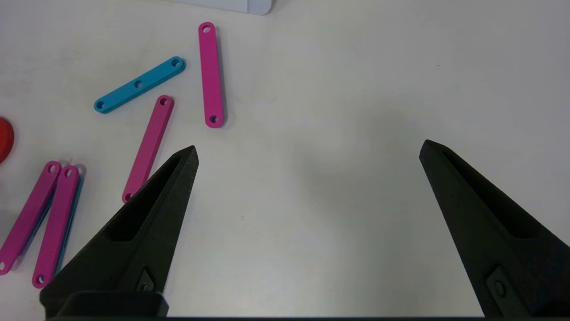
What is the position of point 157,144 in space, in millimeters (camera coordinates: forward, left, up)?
(324, 145, 22)

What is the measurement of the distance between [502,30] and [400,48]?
0.110m

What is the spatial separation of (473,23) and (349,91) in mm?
156

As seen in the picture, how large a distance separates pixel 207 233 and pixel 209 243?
0.010 meters

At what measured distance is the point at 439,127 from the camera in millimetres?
298

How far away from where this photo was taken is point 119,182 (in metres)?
0.323

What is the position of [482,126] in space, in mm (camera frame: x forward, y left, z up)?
(294, -200, 39)

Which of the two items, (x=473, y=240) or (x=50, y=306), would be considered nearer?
(x=50, y=306)

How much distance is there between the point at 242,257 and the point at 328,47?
0.246 metres

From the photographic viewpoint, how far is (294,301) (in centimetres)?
27.7

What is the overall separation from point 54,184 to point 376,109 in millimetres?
366

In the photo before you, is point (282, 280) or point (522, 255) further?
point (282, 280)

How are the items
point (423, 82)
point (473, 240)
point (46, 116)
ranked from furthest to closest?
1. point (46, 116)
2. point (423, 82)
3. point (473, 240)

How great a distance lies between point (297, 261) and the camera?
0.285m

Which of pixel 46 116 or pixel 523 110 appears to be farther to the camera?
pixel 46 116

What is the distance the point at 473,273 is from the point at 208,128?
286 mm

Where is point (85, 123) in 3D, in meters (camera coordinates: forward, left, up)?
(0.343, 0.240, 0.049)

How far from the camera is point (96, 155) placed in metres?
0.333

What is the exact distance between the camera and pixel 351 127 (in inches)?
12.11

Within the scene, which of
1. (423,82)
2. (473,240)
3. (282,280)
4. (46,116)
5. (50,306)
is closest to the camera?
(50,306)

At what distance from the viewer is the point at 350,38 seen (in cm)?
32.8

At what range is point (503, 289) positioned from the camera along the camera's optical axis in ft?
0.249

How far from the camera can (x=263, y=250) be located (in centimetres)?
29.1
